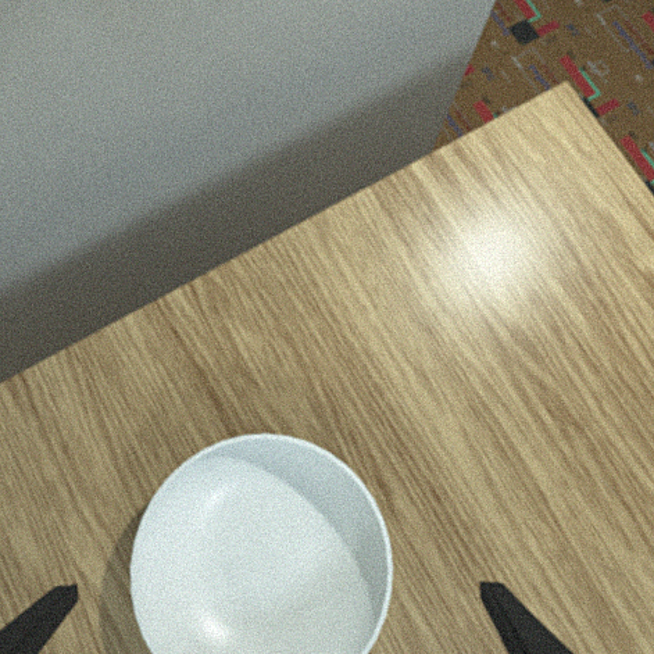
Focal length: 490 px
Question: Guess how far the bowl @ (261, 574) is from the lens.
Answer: roughly 362 millimeters

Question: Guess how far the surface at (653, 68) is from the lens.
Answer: roughly 1307 millimeters

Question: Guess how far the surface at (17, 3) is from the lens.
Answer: roughly 268 millimeters

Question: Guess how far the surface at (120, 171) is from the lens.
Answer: roughly 430 millimeters

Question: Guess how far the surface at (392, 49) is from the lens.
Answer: roughly 487 millimeters

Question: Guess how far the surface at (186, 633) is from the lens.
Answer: roughly 335 millimeters

